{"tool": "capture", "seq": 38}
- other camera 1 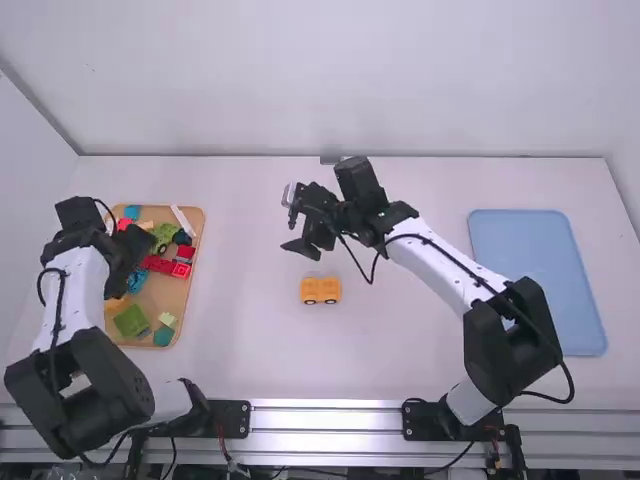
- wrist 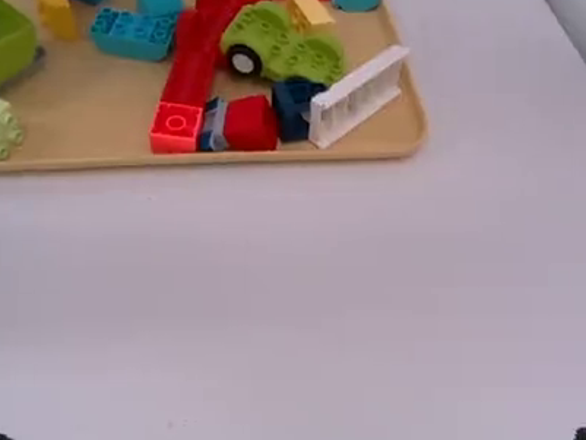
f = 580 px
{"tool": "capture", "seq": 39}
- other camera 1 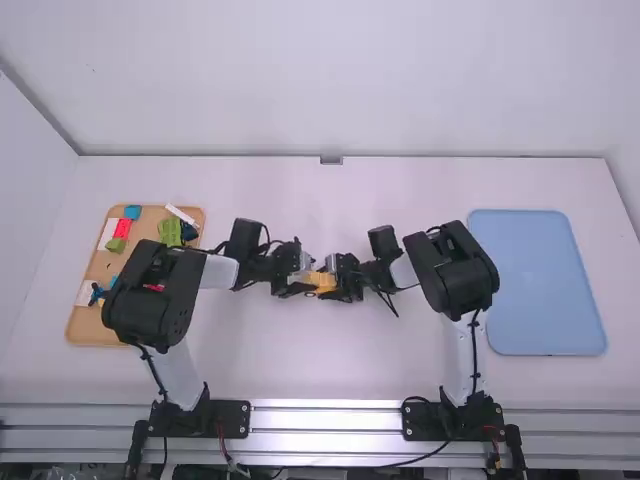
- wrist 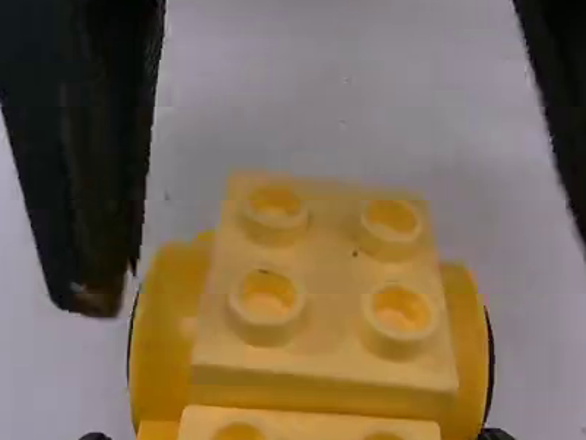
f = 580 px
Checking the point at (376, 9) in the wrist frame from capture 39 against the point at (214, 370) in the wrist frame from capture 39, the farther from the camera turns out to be the point at (376, 9) in the wrist frame from capture 39.
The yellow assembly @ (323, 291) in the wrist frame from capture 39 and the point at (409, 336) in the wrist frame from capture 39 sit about 1.3 centimetres from each other.
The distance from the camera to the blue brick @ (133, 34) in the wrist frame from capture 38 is 45.7 centimetres.
